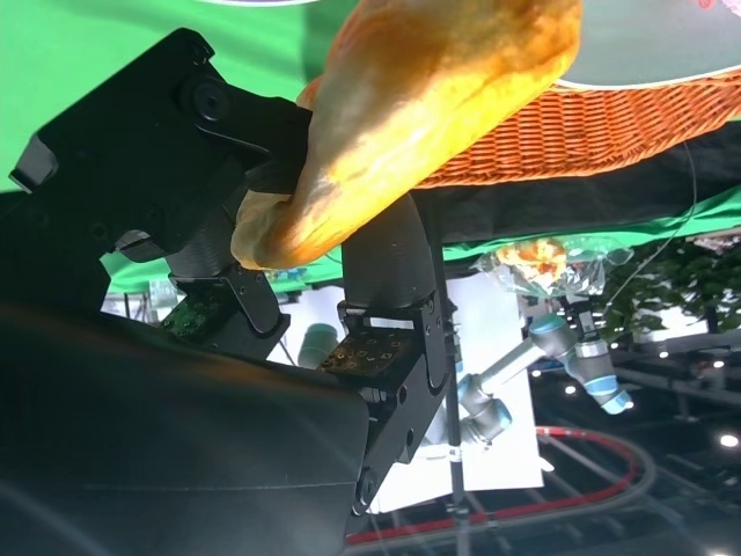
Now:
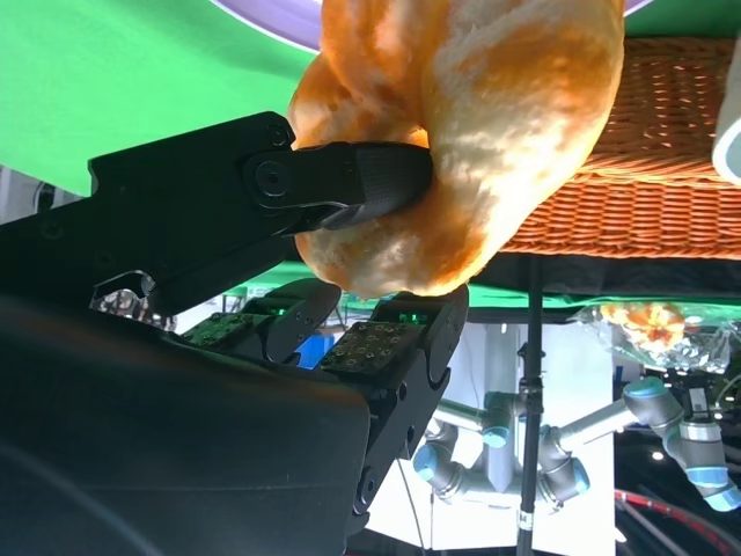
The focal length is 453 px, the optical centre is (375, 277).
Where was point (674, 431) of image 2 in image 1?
[572, 354]
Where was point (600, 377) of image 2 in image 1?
[509, 322]
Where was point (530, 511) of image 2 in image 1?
[457, 445]
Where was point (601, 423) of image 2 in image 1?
[514, 362]
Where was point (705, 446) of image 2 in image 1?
[597, 360]
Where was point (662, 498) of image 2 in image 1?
[577, 425]
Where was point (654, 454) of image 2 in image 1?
[567, 389]
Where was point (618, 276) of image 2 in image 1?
[506, 219]
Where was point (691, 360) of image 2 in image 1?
[575, 286]
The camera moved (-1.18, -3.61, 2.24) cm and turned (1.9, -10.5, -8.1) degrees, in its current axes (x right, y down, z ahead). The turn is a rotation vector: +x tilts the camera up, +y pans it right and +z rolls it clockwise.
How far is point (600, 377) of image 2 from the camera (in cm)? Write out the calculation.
Same point in image 1: (509, 322)
Lens distortion: small
Corrected for the turn = (509, 322) rotated by (-1.9, 10.5, 8.1) degrees = (597, 367)
Disparity in y = 367 − 377 = -10 px
Pixels from centre = 367 − 277 = 90 px
Depth = (focal length × move down − pixels from centre × move ahead) / disparity = (453 × (-3.61) − 90 × 2.24) / (-10) = (-1635.33 − 201.6) / (-10) = -1836.93 / (-10) = 183.7 cm
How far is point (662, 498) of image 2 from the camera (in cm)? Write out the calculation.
Same point in image 1: (577, 425)
Lens distortion: small
Corrected for the turn = (577, 425) rotated by (-1.9, 10.5, 8.1) degrees = (662, 495)
Disparity in y = 495 − 498 = -3 px, too small to triangulate
Estimated depth ≈ 477.6 cm
